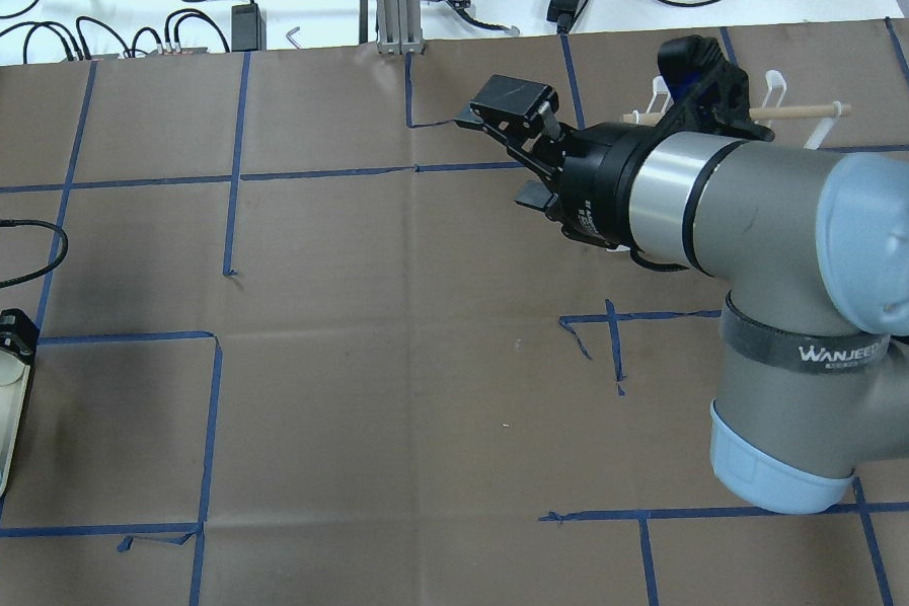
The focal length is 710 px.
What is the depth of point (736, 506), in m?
0.773
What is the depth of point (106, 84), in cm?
108.5
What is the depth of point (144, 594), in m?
0.771
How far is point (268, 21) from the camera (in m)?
1.224
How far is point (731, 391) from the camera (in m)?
0.388
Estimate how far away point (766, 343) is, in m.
0.358
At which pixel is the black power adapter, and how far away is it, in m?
(248, 21), 1.216 m
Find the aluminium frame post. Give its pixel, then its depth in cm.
(399, 31), 102.9 cm
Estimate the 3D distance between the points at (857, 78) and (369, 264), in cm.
74.6
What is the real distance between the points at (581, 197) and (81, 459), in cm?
66.9
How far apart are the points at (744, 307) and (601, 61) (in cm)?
79.3
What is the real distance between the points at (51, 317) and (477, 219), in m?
0.572
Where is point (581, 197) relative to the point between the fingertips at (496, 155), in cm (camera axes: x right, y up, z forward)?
3.6, -5.8, -12.6
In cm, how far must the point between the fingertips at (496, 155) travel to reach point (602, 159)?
15.1
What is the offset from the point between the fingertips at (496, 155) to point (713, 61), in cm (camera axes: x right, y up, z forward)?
11.2, 2.1, -14.1
